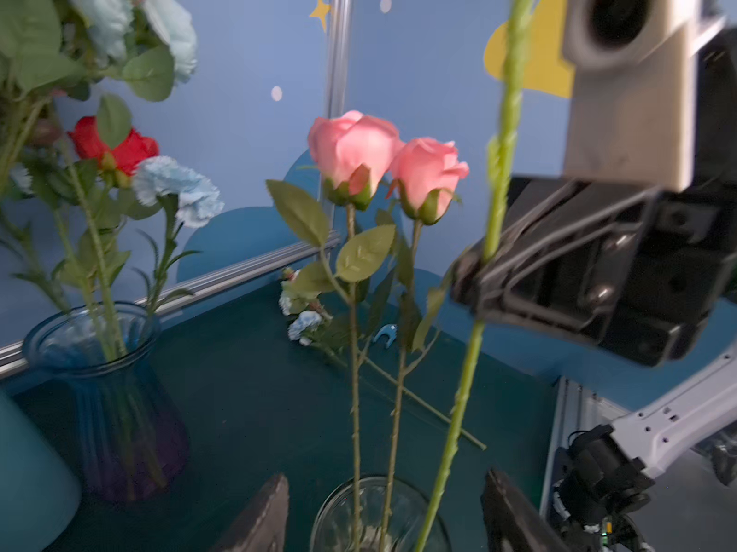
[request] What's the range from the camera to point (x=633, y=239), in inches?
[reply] Approx. 4.5 in
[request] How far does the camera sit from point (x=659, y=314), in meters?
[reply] Approx. 0.120 m
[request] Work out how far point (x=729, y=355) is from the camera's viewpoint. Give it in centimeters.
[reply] Approx. 33.9 cm
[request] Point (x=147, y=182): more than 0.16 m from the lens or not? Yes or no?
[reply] Yes
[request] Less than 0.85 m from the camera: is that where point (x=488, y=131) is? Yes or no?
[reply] Yes
